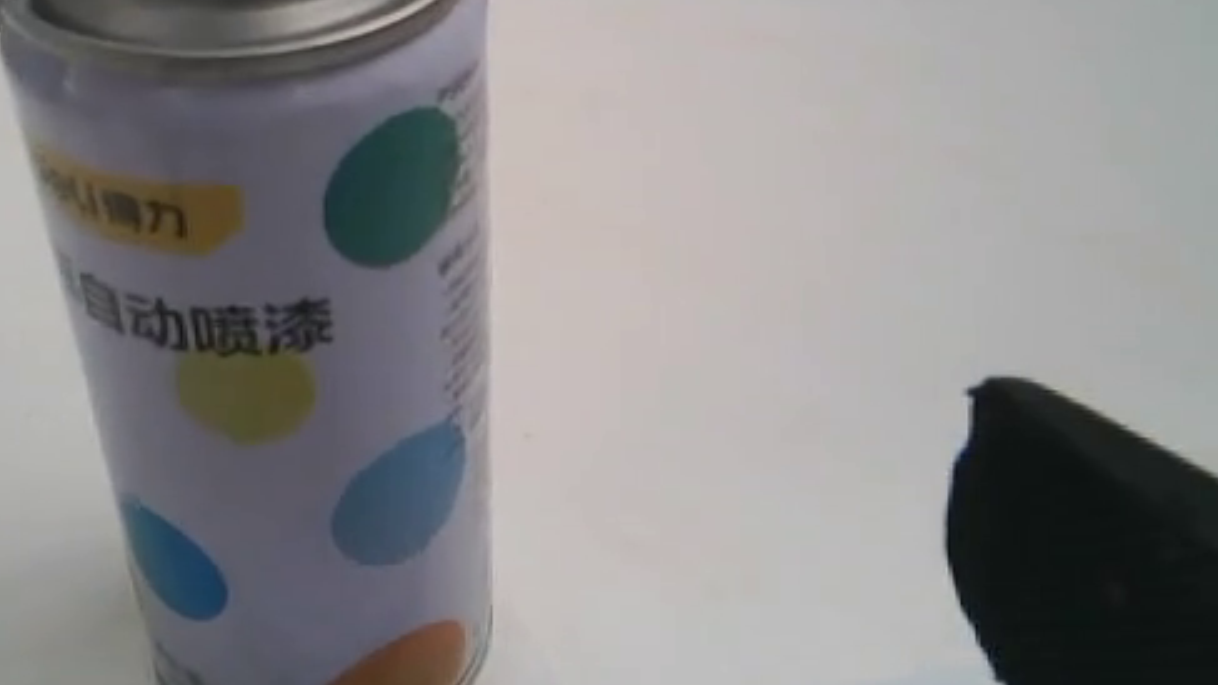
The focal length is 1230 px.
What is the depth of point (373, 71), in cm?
13.4
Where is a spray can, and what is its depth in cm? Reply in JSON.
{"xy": [246, 18], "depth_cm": 13.1}
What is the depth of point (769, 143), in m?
0.354
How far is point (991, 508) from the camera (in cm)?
10.2
